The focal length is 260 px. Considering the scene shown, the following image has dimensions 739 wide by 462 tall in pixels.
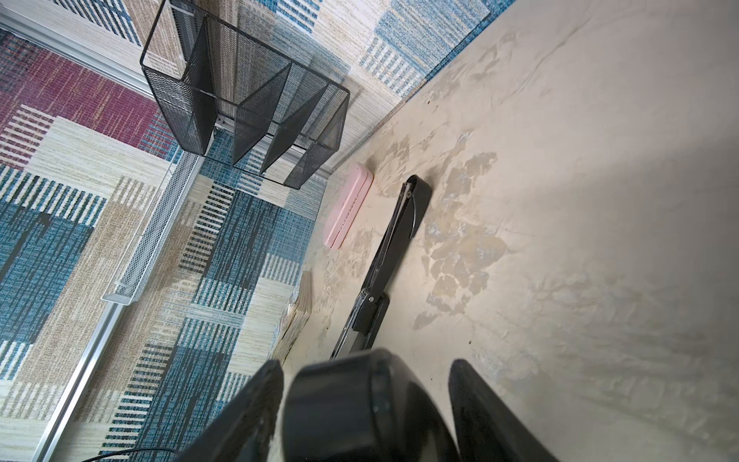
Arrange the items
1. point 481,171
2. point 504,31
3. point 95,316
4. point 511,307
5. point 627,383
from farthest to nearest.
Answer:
point 95,316 > point 504,31 > point 481,171 > point 511,307 > point 627,383

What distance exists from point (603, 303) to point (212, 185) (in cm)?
85.5

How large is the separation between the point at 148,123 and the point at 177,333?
0.533 meters

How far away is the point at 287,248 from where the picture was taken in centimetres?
83.1

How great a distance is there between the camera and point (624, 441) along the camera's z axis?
0.379ft

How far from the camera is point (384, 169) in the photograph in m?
0.453

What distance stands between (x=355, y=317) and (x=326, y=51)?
0.435 metres

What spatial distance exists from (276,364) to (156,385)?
817 mm

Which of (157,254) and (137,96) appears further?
(137,96)

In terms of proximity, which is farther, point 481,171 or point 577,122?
point 481,171

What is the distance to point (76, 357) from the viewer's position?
23.33 inches

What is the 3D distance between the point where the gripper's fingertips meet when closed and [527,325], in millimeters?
128

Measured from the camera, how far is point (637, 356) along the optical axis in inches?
4.73

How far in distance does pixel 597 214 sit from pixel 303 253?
0.785 m

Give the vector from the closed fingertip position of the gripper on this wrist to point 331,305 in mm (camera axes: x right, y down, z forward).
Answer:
(-60, 81, 375)

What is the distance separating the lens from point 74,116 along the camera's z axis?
63.6cm

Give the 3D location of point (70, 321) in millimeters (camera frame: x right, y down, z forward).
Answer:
(-676, 201, 594)

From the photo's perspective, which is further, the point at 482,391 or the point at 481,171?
the point at 481,171

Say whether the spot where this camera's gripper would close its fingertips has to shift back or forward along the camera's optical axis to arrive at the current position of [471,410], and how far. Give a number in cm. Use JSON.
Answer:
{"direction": "back", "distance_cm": 1.7}

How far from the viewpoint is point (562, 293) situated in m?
0.155

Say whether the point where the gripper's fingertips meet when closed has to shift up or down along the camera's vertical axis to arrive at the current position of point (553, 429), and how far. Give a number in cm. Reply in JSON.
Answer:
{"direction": "down", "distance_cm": 5.0}

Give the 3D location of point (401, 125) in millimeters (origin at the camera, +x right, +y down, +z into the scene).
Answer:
(63, -167, 451)

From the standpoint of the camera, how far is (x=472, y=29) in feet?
1.189

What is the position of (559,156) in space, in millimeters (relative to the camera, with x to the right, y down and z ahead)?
(137, -47, 184)

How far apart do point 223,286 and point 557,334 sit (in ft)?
2.592

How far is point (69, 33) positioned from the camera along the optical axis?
0.591m

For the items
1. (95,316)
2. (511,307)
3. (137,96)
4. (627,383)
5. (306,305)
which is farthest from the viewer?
(137,96)
